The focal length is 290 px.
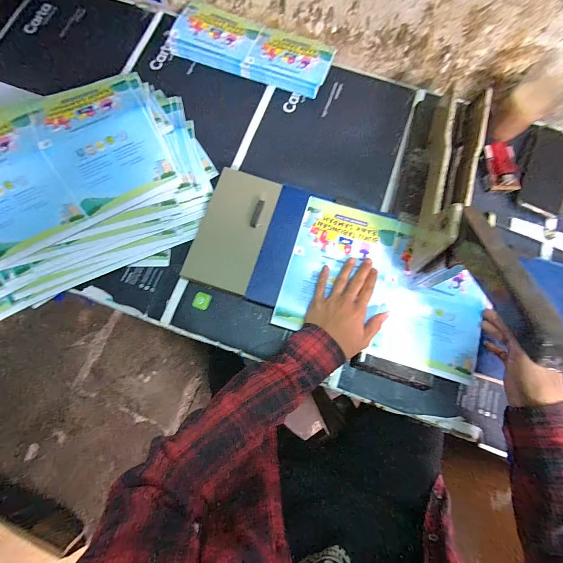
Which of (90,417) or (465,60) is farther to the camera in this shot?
(90,417)

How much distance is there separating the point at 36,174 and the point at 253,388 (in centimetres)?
43.4

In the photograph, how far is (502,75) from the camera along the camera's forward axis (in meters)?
0.534

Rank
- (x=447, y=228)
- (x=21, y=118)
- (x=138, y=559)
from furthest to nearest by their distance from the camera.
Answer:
(x=21, y=118) → (x=447, y=228) → (x=138, y=559)

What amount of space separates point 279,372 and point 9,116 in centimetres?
56.0

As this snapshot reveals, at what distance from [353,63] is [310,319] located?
1.816 ft

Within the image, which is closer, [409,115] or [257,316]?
[257,316]

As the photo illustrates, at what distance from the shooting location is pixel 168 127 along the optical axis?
18.40 inches

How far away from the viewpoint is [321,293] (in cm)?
44.3

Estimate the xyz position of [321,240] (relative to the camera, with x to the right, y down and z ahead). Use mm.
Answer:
(64, -66, 471)

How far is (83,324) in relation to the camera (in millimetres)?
1269

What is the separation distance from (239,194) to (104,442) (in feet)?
4.078

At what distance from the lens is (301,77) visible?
54.9 cm

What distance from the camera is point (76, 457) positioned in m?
1.148

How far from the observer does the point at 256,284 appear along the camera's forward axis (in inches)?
17.90

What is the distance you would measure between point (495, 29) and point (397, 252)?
0.398 metres

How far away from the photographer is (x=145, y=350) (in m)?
1.209

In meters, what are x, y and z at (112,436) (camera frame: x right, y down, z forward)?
(-0.692, 0.634, 1.168)

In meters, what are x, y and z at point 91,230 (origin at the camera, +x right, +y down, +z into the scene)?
(-0.302, -0.082, 0.450)

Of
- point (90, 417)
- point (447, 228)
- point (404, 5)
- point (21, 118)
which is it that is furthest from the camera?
point (90, 417)

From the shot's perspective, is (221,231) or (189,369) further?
(189,369)

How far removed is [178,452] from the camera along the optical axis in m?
0.289

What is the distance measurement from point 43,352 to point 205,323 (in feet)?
4.136
